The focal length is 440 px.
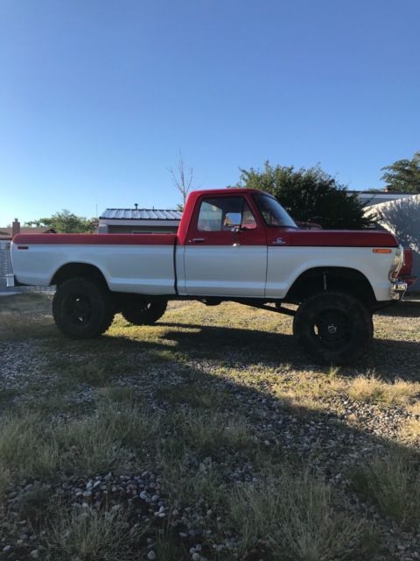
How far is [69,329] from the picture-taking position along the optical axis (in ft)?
22.3

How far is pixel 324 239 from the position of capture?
5.38m

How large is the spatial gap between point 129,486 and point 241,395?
1841 mm

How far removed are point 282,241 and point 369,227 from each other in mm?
9926

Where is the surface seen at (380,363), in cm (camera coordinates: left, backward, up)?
(-224, -577, -109)

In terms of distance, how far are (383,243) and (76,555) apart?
4415 mm

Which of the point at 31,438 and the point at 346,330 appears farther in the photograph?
the point at 346,330

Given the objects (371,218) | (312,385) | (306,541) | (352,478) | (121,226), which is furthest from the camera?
(121,226)

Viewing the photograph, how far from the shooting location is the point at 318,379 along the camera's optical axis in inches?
199

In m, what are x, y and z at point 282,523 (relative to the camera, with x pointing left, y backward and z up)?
(-0.40, -2.41, -1.33)

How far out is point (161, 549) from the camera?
2.27 meters

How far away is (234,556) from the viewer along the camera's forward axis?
224cm

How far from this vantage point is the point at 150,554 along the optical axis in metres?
2.26

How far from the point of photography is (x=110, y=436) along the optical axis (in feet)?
11.0

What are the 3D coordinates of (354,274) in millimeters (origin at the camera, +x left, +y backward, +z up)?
(-1807, -5469, 71)

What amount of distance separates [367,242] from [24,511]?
4365mm

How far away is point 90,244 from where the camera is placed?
6430mm

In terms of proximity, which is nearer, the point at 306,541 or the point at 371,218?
the point at 306,541

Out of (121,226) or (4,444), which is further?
(121,226)

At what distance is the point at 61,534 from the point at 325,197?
12373 millimetres

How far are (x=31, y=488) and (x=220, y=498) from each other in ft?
3.90

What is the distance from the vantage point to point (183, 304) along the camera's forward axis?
1193cm

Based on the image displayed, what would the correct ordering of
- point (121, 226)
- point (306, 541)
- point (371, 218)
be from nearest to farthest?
point (306, 541)
point (371, 218)
point (121, 226)
